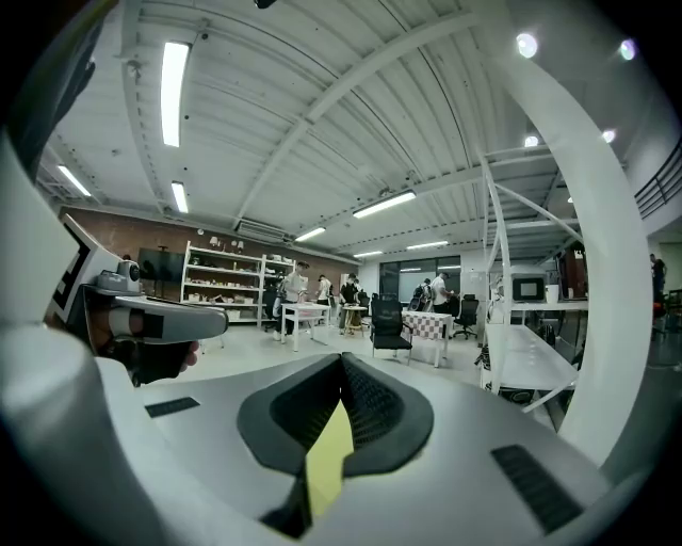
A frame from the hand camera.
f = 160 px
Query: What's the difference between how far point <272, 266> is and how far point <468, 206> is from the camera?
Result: 1.99 m
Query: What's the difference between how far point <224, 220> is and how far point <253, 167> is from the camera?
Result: 1.63 m
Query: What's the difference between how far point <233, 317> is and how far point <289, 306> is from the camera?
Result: 0.82 m
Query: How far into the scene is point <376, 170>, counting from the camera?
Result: 2.15 m
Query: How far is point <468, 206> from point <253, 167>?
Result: 4.07 m
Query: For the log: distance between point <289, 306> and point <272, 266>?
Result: 2.43 m
